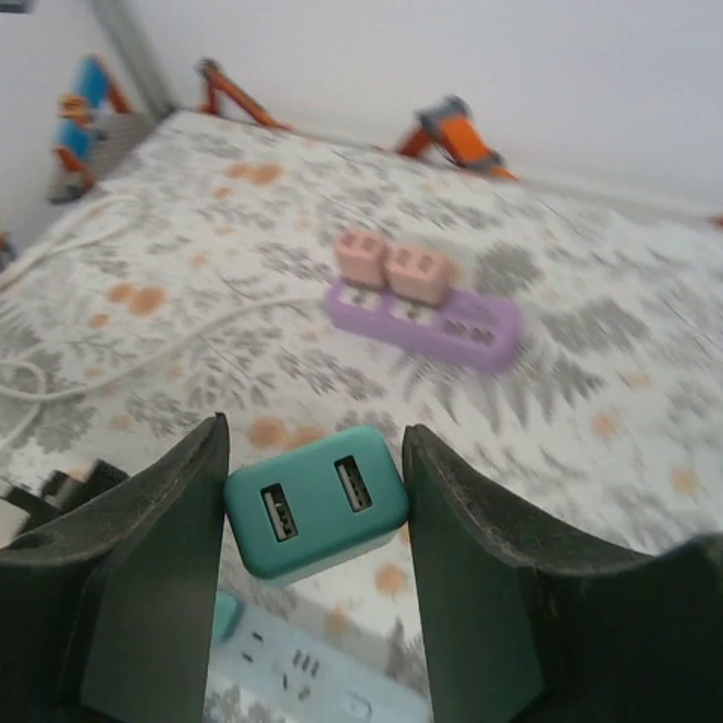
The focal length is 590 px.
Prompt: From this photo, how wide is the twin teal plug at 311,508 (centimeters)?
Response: Approximately 2.6 cm.

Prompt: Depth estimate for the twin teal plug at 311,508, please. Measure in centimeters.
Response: Approximately 12.5 cm.

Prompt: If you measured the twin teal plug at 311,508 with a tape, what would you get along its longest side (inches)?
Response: Approximately 1.5 in.

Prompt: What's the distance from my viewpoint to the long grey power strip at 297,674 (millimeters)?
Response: Approximately 344 mm.

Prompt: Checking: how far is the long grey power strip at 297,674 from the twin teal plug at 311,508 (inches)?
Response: Approximately 10.5 in.

